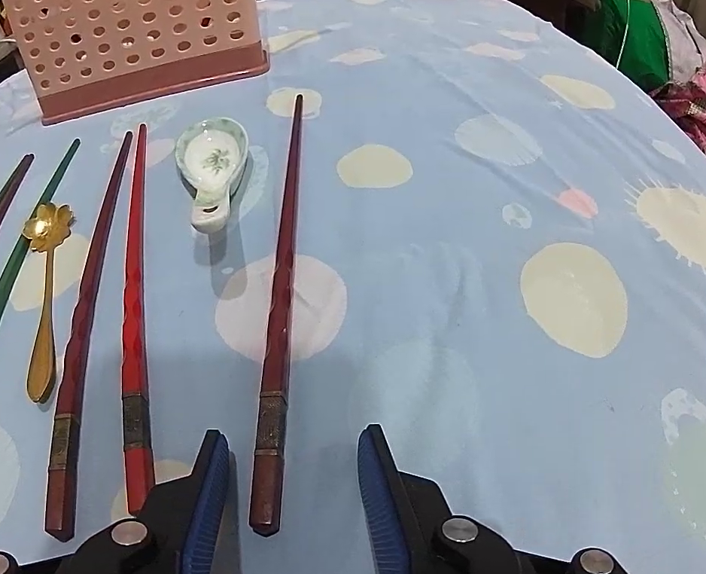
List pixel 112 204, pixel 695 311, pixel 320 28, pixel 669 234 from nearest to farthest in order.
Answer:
pixel 695 311
pixel 669 234
pixel 112 204
pixel 320 28

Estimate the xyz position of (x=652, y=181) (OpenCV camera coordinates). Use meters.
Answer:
(0.160, -0.058, 0.207)

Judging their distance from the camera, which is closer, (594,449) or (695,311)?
(594,449)

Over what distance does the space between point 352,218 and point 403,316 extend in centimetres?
5.3

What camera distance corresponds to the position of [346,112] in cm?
25.1

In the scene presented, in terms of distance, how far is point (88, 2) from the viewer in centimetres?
23.9

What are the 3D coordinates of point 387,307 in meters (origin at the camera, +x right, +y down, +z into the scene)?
(0.012, 0.007, 0.156)

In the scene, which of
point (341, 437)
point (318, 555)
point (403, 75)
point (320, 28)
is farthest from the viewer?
point (320, 28)

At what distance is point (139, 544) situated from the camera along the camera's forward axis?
65 millimetres

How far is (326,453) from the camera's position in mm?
122

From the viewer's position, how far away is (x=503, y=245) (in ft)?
0.57

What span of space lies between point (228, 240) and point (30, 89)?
1.303ft

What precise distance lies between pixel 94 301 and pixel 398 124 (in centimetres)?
17.3

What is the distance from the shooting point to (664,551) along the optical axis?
94mm

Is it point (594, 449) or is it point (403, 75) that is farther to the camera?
point (403, 75)

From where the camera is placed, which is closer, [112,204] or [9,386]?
[9,386]

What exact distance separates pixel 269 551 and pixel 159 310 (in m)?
0.10

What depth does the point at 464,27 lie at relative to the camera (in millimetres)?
378

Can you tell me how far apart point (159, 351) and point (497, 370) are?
0.11 meters

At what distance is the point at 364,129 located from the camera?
0.777ft

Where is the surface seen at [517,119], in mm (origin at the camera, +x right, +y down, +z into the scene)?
(95, -96, 244)

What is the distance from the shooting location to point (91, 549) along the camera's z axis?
0.06m

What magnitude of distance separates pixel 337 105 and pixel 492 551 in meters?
0.24
